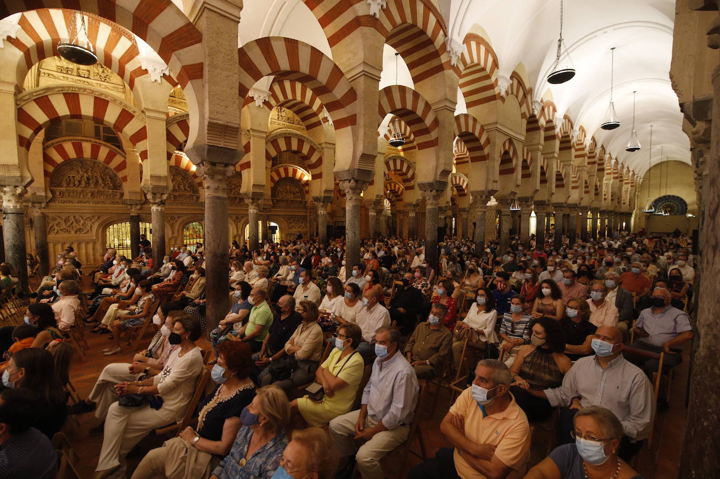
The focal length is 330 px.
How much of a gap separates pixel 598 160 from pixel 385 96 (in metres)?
18.1

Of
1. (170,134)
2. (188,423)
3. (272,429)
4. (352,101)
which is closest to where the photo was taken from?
(272,429)

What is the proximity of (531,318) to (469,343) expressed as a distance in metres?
0.65

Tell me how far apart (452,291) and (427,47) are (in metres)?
5.91

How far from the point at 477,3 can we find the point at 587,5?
404 cm

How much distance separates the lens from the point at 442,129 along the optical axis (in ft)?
24.9

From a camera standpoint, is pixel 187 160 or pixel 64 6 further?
pixel 187 160

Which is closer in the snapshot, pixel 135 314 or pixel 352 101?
pixel 135 314

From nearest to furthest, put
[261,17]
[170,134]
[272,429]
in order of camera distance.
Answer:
[272,429] → [261,17] → [170,134]

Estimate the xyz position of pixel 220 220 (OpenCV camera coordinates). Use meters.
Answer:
(-1.92, -0.26, 4.60)

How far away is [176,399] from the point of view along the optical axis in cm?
230

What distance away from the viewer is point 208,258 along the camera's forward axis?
4.49m

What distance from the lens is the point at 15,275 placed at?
6.58 m

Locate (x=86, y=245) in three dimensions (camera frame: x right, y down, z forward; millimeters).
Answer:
(-8721, 175, 10625)

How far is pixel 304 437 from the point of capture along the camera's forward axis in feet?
4.54

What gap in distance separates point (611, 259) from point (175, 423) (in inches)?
296

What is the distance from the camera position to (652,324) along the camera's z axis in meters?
3.41

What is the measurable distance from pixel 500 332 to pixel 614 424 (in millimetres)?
2158

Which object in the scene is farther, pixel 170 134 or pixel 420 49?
pixel 170 134

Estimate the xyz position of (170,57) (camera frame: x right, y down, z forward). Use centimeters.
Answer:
(-244, -234, 429)

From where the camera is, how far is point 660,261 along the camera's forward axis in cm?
805

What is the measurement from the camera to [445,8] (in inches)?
294

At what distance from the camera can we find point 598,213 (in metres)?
22.3
